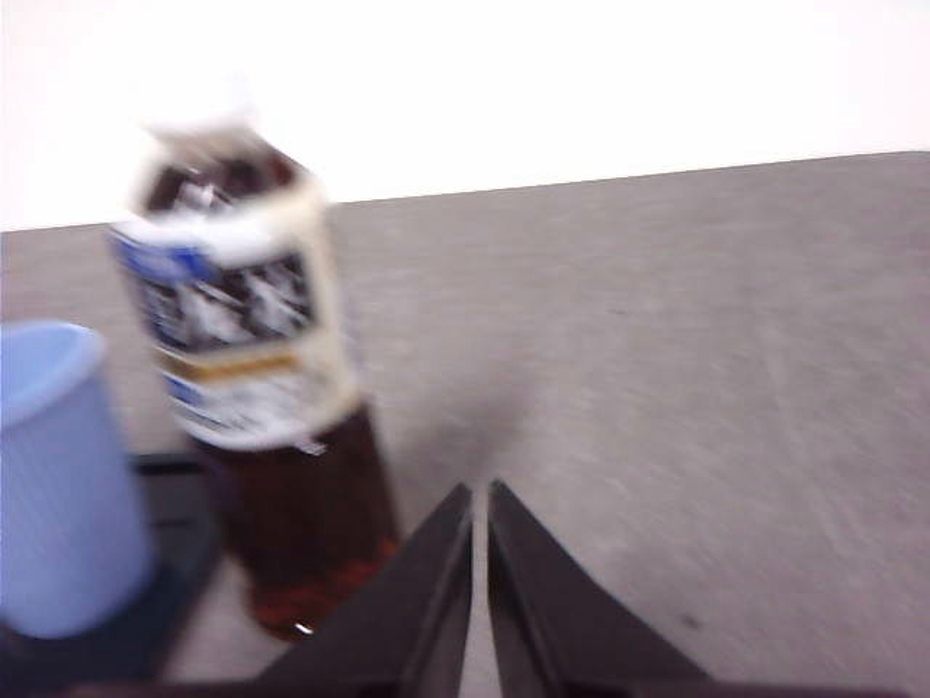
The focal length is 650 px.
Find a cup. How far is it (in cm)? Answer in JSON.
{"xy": [76, 541], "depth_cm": 24.4}
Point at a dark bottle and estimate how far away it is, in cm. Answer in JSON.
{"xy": [224, 247], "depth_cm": 17.1}
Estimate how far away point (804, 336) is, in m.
0.41
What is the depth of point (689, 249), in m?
0.53
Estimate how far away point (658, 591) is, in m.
0.26
